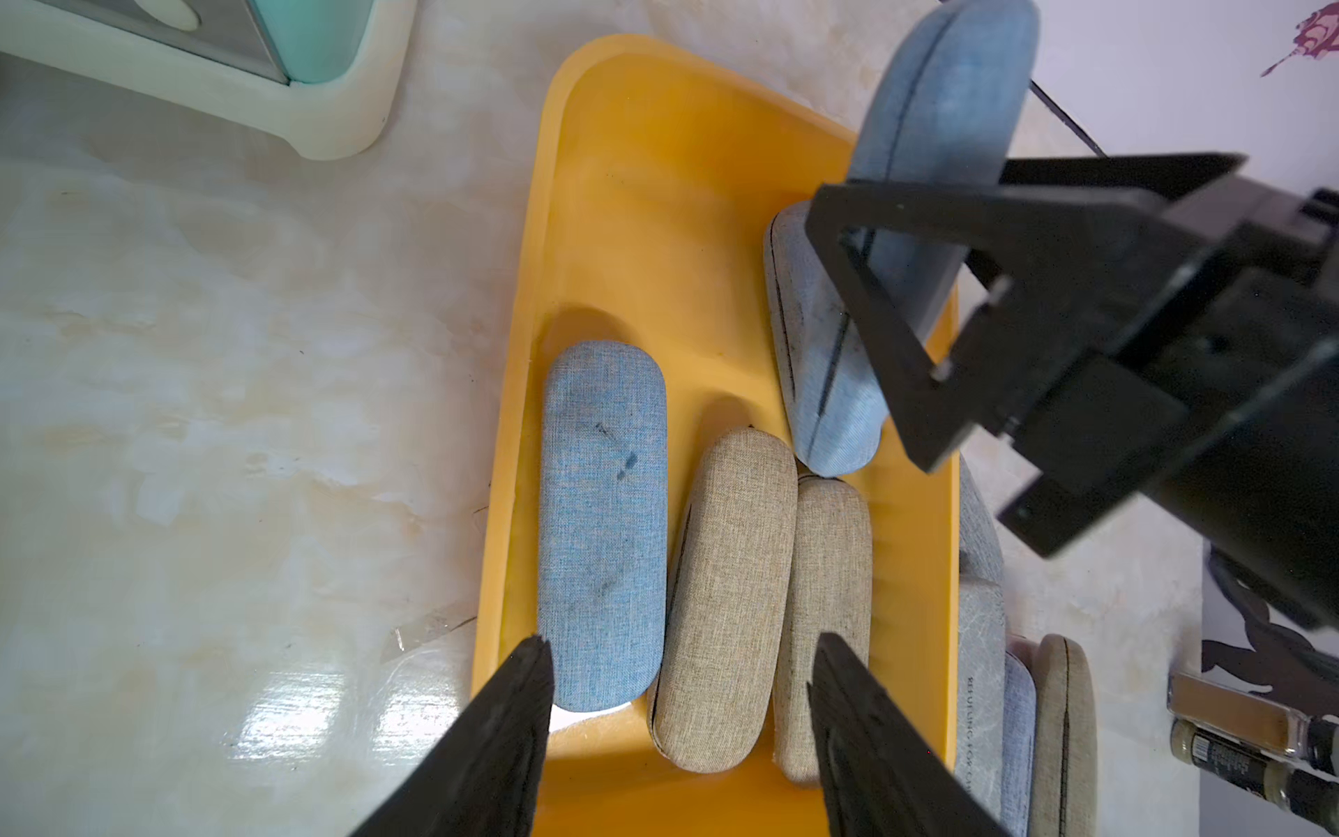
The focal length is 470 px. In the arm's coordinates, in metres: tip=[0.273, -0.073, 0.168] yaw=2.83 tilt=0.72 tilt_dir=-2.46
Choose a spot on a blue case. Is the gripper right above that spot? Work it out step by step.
Blue case: pixel (601, 522)
Spot straight below the gripper: (552, 561)
Offset right in the picture ≈ 0.019 m
Offset up in the picture ≈ 0.015 m
Picture right, in the arm's axes = (cos(yaw), sin(yaw)) = (cos(2.83), sin(2.83)) = (-0.952, 0.307)
Picture up, in the arm's axes = (-sin(yaw), cos(yaw)) = (-0.307, -0.952)
Move = offset right * picture right + offset up * picture up = 0.019 * (-0.952, 0.307) + 0.015 * (-0.307, -0.952) = (-0.023, -0.008) m
New position = tip + move = (0.273, -0.073) + (-0.023, -0.008) = (0.250, -0.081) m
Length of the move = sqrt((-0.023)^2 + (-0.008)^2) = 0.024 m
Lined up (within 0.02 m)? 0.024 >= 0.02, so no
